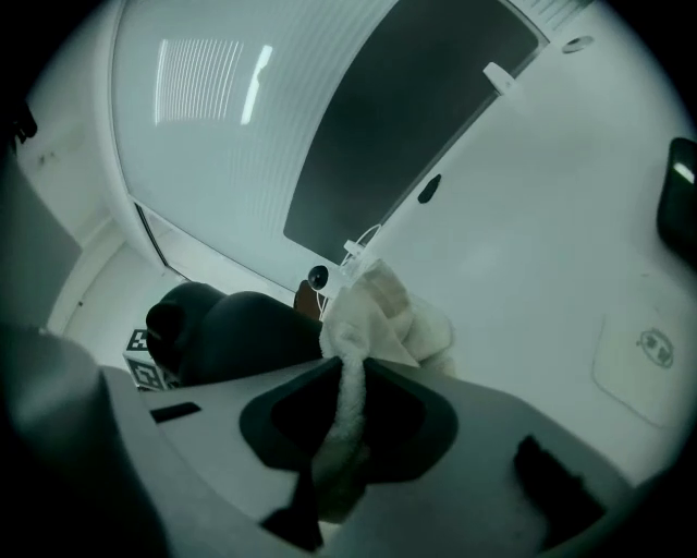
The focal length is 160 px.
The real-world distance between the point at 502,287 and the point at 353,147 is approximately 37.2 centimeters.
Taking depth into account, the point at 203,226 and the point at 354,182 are 76.4 centimeters apart.
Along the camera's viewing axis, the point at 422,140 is 26.3 centimeters out.
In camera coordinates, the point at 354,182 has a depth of 36.5 centimeters.
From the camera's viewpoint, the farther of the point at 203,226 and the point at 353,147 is the point at 203,226.
